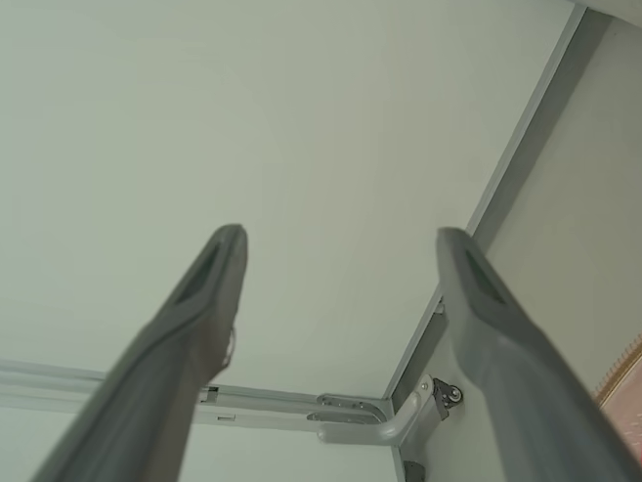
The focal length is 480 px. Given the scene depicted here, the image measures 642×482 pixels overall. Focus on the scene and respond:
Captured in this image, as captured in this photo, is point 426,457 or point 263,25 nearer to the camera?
point 263,25

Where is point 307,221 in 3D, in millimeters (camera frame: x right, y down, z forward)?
(-25, -37, 885)

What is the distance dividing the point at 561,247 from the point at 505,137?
20.4 centimetres

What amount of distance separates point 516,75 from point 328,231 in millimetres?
416

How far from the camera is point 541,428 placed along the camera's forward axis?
0.234ft

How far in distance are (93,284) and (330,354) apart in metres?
0.517

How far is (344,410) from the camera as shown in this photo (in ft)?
3.808

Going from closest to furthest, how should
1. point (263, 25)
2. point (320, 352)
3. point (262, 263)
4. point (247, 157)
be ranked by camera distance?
point (263, 25)
point (247, 157)
point (262, 263)
point (320, 352)

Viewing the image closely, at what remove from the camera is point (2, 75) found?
0.693 meters

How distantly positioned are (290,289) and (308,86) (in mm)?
420

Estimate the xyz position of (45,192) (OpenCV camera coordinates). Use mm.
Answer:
(-471, -84, 813)

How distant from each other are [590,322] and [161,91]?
718 mm

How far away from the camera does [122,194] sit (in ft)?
2.711

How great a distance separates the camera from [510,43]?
715 mm

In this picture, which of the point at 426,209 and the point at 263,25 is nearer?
the point at 263,25

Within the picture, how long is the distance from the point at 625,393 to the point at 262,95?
0.601 meters

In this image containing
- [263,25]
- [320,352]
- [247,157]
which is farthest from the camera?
[320,352]

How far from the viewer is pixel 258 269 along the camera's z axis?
943 mm

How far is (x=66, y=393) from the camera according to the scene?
3.363 ft

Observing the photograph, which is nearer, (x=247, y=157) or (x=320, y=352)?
(x=247, y=157)

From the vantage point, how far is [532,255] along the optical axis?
32.96 inches

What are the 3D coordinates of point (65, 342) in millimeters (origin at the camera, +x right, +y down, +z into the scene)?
(-533, 212, 1022)

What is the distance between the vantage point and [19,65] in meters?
0.687
